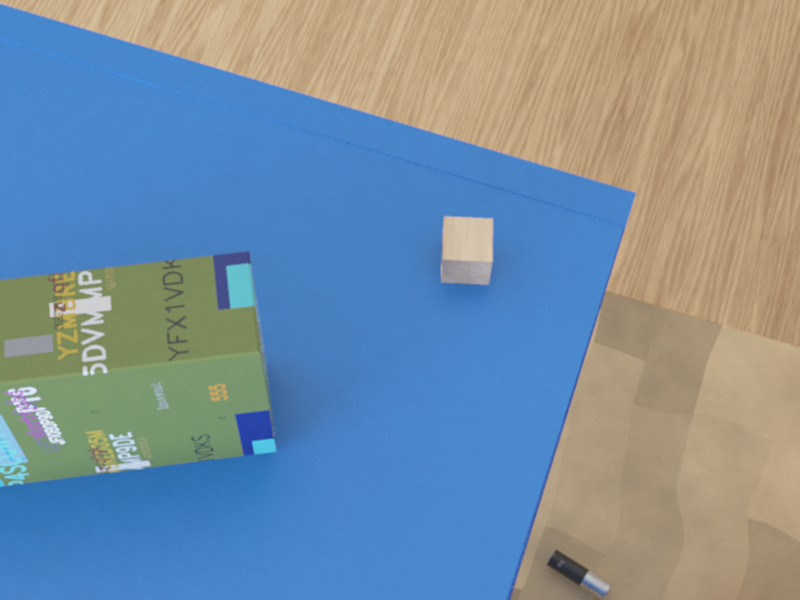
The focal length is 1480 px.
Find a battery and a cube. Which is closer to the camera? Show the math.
Battery: at (579, 574), depth ~ 113.0 cm
Cube: at (467, 250), depth ~ 56.4 cm
Compare the depths: 56.4 < 113.0
Closer to the camera: cube
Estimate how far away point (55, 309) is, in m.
0.474
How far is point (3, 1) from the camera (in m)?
2.152
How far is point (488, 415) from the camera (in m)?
0.554
